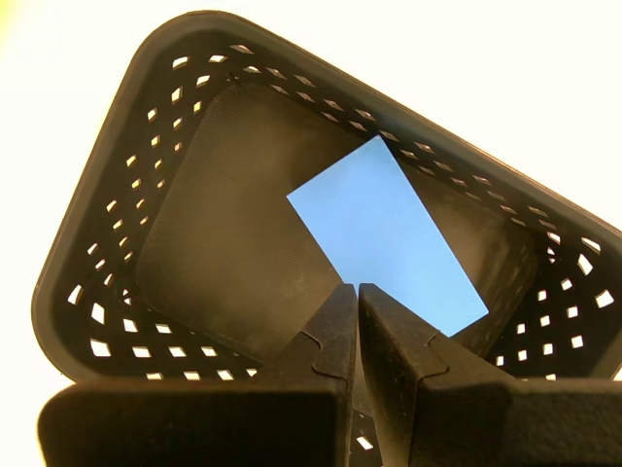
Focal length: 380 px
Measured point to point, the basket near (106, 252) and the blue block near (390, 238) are 13.1 cm apart.
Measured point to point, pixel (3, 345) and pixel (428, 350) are 27.4 cm apart.
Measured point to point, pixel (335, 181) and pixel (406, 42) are 9.4 cm apart.
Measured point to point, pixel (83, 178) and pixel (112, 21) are 10.6 cm apart.
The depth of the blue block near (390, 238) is 16.5 cm.
